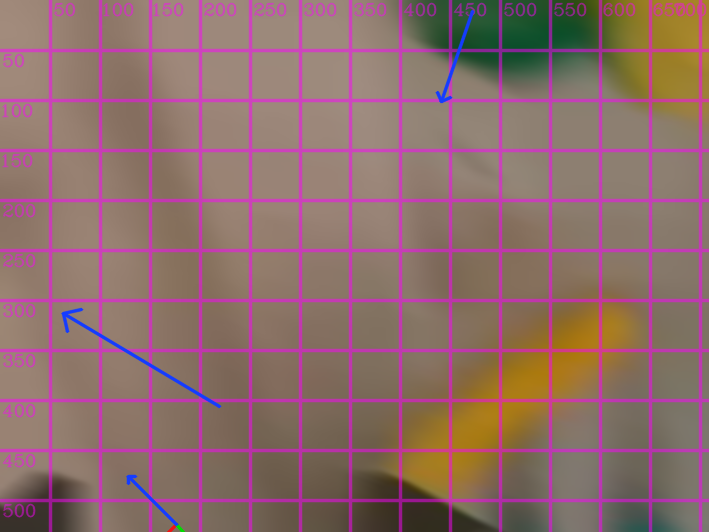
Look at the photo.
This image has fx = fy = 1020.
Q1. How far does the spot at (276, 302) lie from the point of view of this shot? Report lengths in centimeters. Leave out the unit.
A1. 22.1

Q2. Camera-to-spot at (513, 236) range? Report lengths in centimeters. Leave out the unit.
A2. 20.6

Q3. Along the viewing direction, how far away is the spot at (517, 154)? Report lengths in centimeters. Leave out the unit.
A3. 19.7

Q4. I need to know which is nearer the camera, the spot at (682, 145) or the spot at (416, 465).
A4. spot at (682, 145)

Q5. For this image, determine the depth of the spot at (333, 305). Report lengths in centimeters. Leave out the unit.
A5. 22.0

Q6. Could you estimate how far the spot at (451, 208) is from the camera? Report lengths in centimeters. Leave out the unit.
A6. 20.5

